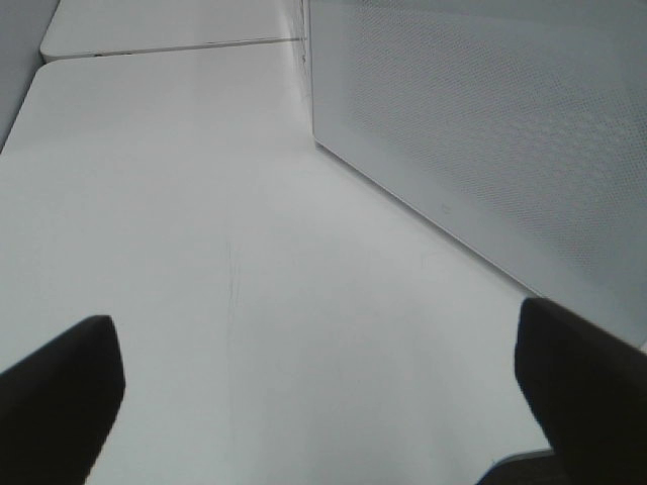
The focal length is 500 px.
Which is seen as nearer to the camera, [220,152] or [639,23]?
[639,23]

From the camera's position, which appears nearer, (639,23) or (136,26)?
(639,23)

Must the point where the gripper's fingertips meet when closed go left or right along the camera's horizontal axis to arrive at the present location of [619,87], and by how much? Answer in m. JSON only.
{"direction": "right", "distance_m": 0.155}

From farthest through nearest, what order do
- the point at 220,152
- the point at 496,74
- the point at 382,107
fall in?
the point at 220,152
the point at 382,107
the point at 496,74

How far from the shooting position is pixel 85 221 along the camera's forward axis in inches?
19.05

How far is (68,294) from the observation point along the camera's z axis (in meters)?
0.428

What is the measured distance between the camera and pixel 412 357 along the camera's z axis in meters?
0.378

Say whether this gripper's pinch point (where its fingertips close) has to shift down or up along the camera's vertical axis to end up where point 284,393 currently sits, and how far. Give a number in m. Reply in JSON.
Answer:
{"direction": "down", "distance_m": 0.094}

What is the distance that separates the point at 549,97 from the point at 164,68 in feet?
1.711

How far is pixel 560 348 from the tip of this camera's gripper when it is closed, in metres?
0.052

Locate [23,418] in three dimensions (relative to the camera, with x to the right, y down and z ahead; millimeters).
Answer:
(-50, 33, 84)

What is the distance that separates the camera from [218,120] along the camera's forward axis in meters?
0.586

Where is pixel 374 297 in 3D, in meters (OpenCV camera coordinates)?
(0.044, 0.064, 0.414)

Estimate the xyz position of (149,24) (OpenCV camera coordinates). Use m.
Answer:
(-0.260, -0.295, 0.758)

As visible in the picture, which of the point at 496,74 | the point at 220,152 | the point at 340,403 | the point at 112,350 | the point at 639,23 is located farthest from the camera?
the point at 220,152

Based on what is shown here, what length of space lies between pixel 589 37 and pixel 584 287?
0.575ft

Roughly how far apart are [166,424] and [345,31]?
0.333 meters

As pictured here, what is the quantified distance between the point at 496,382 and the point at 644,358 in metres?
0.298

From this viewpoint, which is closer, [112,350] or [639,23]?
[112,350]

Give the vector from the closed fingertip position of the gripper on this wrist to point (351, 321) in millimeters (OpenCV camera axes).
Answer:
(24, 49, 279)

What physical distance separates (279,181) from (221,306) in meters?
0.154

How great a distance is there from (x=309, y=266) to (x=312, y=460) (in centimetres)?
16.0

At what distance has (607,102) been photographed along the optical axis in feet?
0.890

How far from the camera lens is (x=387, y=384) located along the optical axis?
36.4cm

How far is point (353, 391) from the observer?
362 millimetres

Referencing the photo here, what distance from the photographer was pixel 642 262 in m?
0.306

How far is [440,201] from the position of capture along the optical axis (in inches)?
17.04
